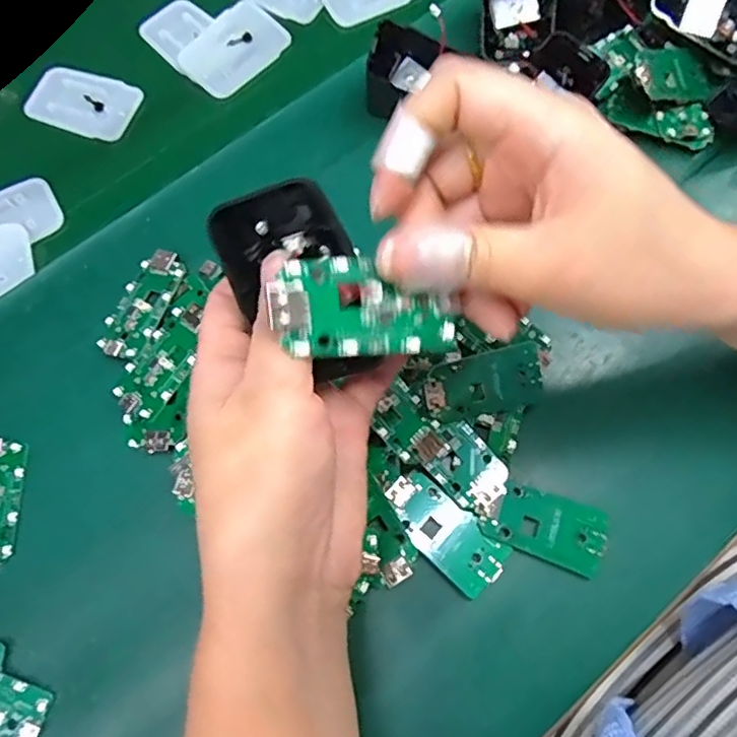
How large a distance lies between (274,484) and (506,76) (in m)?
0.13

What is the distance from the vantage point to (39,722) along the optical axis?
26.4 cm

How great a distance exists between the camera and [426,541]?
285 millimetres

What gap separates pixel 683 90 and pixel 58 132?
0.38 m

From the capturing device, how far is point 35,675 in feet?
0.90

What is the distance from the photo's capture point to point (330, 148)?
369 mm

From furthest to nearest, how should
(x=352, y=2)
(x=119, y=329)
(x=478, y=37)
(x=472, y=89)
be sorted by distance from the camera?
(x=352, y=2)
(x=478, y=37)
(x=119, y=329)
(x=472, y=89)

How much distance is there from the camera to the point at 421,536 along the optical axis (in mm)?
286

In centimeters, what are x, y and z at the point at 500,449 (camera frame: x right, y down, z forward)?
(6.7, 4.1, 30.3)

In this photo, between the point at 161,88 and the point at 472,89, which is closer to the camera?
the point at 472,89

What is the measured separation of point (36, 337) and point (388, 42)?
259 millimetres

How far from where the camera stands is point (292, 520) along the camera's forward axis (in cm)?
16.8

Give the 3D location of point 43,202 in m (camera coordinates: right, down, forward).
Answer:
(-0.197, -0.100, 0.360)

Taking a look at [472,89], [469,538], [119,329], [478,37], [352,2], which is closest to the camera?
[472,89]

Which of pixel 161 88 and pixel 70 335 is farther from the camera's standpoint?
pixel 161 88

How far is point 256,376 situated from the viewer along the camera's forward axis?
180mm

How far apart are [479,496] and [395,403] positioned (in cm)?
6.1

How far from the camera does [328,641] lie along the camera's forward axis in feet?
0.61

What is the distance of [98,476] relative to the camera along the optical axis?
30.5 cm

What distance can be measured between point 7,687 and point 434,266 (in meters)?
0.27

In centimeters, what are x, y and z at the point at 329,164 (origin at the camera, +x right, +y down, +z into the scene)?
(-2.4, -12.7, 37.2)

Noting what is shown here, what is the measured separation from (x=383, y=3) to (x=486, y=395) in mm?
288
